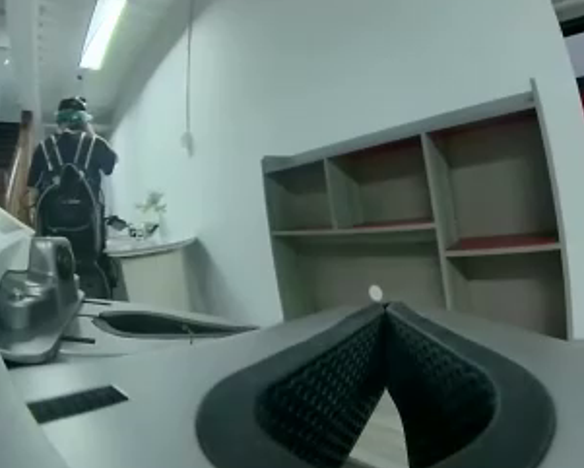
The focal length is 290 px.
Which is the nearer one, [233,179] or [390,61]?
[390,61]

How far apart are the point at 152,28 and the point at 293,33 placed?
7.166 feet

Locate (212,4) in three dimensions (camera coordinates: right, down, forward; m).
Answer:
(-0.572, -1.292, 1.477)

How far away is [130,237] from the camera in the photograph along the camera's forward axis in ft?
5.645

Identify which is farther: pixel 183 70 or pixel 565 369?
pixel 183 70

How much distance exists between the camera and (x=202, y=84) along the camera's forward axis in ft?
5.223

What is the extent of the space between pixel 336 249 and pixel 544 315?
0.644 m

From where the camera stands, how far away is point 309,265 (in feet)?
3.637

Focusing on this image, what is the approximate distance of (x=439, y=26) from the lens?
564 millimetres

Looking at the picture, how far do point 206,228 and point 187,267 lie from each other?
1.376ft

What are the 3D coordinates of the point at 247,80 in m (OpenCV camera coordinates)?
(-0.233, -0.664, 1.242)

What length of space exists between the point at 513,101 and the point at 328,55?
2.088 feet

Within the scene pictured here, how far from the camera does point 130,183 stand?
3.031 meters

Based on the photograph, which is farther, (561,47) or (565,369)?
(561,47)

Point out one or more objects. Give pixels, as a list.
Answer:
- backpack [70, 183]

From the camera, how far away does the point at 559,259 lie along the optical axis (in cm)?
48.0

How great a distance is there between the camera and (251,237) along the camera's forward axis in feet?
4.500

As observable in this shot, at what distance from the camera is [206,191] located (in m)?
1.662
